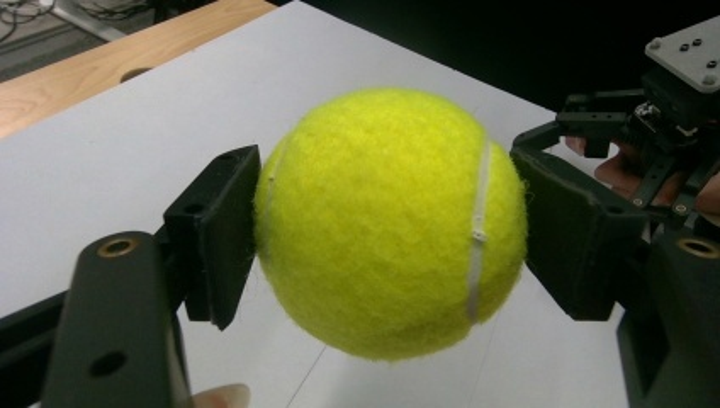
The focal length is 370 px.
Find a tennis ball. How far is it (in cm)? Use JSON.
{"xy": [391, 223], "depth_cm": 6.0}
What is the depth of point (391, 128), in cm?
6.5
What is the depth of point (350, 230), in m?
0.061
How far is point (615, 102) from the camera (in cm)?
29.4
